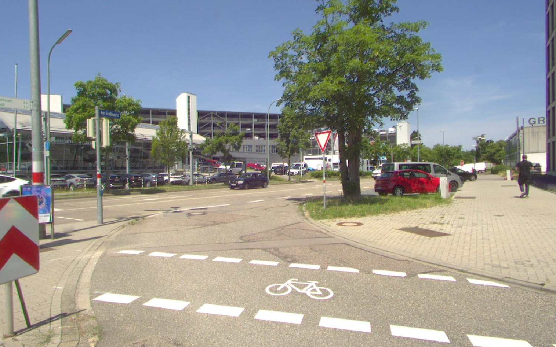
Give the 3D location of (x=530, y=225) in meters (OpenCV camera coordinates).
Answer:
(6.45, 1.30, 9.81)

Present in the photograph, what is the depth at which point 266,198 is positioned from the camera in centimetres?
2155

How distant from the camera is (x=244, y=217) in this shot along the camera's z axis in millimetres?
12642

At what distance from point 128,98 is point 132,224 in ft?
53.3

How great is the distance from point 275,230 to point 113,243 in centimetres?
418

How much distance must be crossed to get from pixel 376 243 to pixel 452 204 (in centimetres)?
858

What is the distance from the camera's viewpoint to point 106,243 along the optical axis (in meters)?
7.82

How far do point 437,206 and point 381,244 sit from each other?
759 centimetres

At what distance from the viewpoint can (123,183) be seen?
107 ft

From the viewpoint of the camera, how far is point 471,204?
15380 millimetres

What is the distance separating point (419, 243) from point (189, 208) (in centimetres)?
1001

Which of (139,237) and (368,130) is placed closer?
(139,237)

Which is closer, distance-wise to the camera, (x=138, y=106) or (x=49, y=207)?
(x=49, y=207)

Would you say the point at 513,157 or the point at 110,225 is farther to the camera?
the point at 513,157

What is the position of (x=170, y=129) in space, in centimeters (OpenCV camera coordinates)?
(-1029, -405, 3373)

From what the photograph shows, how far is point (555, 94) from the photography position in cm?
4116

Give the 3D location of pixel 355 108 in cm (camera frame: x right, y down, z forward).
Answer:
(271, -223, 1310)

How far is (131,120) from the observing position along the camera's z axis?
23.4 metres

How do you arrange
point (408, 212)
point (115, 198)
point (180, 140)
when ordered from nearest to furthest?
point (408, 212) < point (115, 198) < point (180, 140)

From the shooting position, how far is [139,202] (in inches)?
733

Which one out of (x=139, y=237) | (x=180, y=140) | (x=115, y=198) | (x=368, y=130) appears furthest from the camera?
(x=180, y=140)

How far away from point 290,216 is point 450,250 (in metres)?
6.28

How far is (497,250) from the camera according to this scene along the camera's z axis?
7404mm
